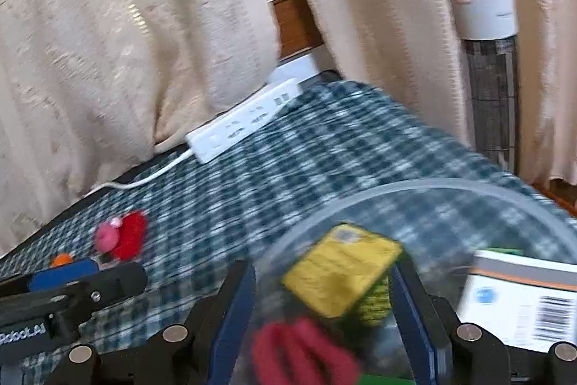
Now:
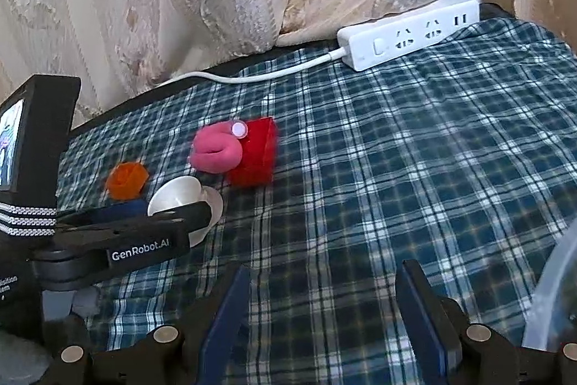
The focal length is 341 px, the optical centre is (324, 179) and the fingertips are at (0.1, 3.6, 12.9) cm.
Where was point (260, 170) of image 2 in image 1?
[131, 247]
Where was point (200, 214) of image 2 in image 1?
[77, 291]
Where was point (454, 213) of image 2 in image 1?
[231, 251]
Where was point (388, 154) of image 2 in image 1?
[204, 221]
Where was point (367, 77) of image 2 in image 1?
[209, 167]
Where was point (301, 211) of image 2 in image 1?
[151, 268]
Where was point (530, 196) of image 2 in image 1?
[284, 228]
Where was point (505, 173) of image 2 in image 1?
[273, 216]
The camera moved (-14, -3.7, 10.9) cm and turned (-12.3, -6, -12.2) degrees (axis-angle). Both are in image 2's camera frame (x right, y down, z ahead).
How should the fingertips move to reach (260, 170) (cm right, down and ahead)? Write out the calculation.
Match in image 1: (131, 247)
Lens distortion: too large to triangulate
Depth by eye ≈ 25.1 cm
Right of the camera = (x − centre x) × depth ÷ focal length = (260 − 324) × 25.1 ÷ 341 = -4.7 cm
Down from the camera = (y − centre y) × depth ÷ focal length = (170 − 179) × 25.1 ÷ 341 = -0.7 cm
From the fingertips = (right, down, depth) − fingertips = (-4.7, -0.7, 25.1) − (0.1, 3.6, 12.9) = (-4.8, -4.3, 12.2) cm
Would closing now pinch that exact spot? no
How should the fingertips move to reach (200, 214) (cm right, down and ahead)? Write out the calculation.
Match in image 1: (77, 291)
Lens distortion: too large to triangulate
Depth by eye ≈ 22.5 cm
Right of the camera ≈ -8.6 cm
Down from the camera ≈ 2.5 cm
From the fingertips = (right, down, depth) − fingertips = (-8.6, 2.5, 22.5) − (0.1, 3.6, 12.9) = (-8.7, -1.1, 9.6) cm
Would closing now pinch that exact spot? no
